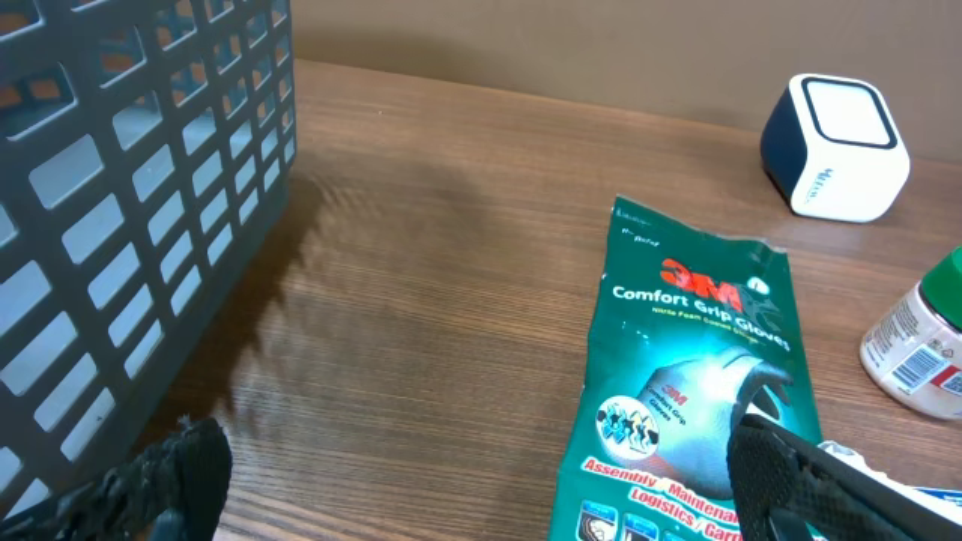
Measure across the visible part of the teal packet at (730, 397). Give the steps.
True size ≈ 13.3 cm
Edge pixels: (586, 368), (817, 415)
Size in pixels = sqrt((817 - 586)^2 + (415 - 368)^2) = 236 px
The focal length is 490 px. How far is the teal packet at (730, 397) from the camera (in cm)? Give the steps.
Distance from the camera = focal length * true size / size in pixels = 490 * 13.3 / 236 = 27.6 cm
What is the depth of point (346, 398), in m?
0.263
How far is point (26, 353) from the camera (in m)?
0.157
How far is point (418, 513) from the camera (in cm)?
22.4
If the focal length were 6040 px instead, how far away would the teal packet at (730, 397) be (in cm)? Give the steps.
Distance from the camera = focal length * true size / size in pixels = 6040 * 13.3 / 236 = 340.4 cm
